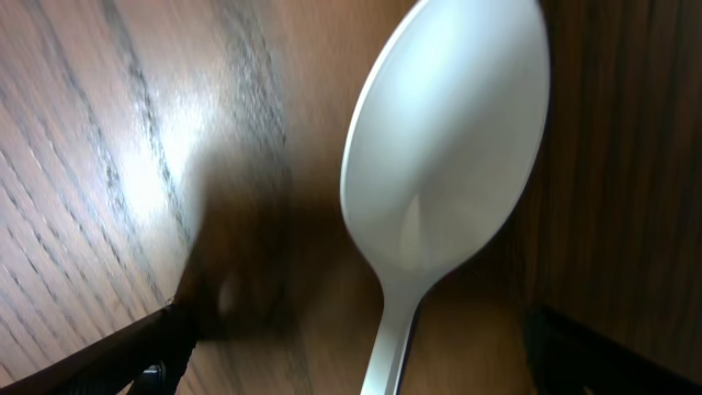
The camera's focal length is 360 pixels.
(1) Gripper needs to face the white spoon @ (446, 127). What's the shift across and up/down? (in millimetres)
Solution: Go 20 millimetres to the right and 54 millimetres up.
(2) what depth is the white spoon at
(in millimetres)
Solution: Roughly 71 millimetres from the viewpoint.
